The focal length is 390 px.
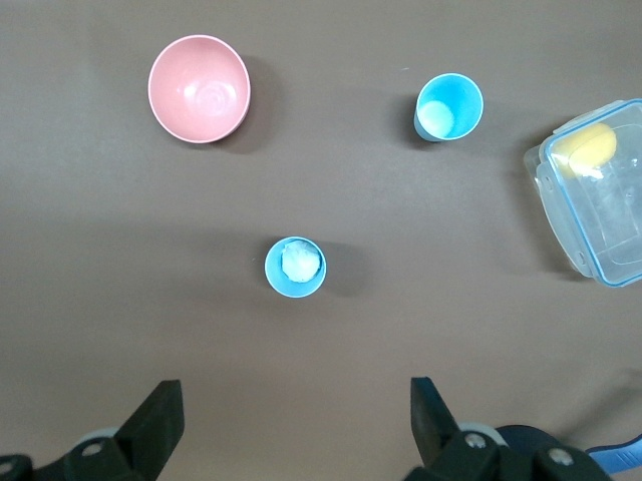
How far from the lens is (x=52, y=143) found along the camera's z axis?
0.574m

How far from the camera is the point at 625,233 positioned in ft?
1.558

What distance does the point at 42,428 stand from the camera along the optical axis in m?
0.629

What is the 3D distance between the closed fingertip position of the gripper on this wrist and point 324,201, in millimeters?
411

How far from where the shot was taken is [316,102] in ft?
1.779

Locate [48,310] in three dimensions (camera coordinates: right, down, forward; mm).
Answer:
(-432, 107, 605)

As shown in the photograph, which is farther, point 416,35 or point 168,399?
point 416,35

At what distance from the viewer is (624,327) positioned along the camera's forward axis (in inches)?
21.57

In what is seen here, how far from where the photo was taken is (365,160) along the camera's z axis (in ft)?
1.795

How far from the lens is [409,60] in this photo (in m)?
0.528

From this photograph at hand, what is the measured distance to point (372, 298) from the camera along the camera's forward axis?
56.8 centimetres

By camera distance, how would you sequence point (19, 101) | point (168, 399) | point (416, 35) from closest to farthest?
point (168, 399) → point (416, 35) → point (19, 101)

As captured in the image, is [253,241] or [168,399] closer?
[168,399]

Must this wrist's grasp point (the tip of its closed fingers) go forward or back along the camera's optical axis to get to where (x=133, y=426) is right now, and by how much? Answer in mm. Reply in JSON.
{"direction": "back", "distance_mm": 48}

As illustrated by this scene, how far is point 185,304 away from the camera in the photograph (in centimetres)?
58.8

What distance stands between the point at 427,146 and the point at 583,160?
0.189 m

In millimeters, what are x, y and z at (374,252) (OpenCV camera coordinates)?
(74, 14, 561)

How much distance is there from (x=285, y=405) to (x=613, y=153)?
1.849 ft

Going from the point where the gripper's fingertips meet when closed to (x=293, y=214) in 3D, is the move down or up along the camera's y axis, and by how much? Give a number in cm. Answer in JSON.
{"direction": "up", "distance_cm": 9.9}

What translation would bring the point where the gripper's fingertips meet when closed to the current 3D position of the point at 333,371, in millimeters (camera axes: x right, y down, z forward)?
(26, 135, 421)

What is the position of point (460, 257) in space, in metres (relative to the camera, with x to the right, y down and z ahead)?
(0.196, 0.021, 0.553)

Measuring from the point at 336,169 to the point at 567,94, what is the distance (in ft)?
1.073

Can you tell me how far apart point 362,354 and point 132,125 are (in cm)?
47.7

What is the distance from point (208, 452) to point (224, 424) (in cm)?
5.7

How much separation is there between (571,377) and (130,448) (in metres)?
0.628

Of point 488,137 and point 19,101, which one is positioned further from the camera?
point 19,101

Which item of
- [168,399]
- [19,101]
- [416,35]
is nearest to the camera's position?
[168,399]
